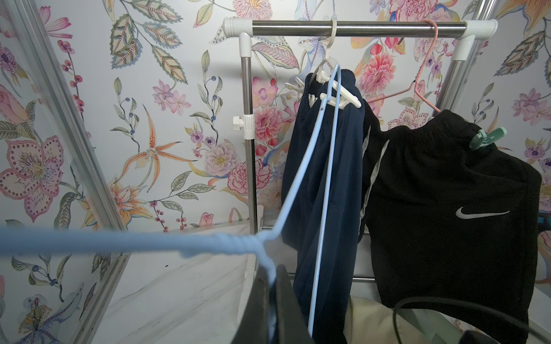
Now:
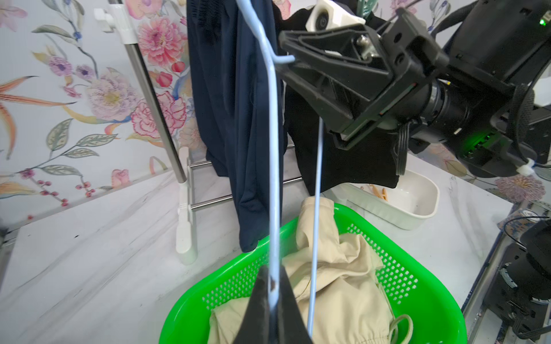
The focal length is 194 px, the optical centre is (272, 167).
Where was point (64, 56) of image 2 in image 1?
[201, 130]
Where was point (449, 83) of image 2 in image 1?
moved
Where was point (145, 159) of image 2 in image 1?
[227, 208]
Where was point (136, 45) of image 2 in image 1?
[253, 140]
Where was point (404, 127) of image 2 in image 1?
moved
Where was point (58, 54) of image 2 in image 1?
[198, 129]
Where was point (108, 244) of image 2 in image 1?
[185, 284]
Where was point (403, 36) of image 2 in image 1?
moved
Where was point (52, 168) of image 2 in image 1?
[168, 203]
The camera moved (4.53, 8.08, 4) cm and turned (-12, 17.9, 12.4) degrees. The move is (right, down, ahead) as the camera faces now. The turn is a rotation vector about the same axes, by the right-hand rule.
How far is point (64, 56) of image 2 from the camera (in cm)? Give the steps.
In image 1: (201, 130)
Lens distortion: small, but non-square pixels can throw off triangulation
Estimated depth ≈ 42.2 cm
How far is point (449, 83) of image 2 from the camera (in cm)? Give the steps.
In image 1: it moved, so can't triangulate
Estimated depth ≈ 17.5 cm
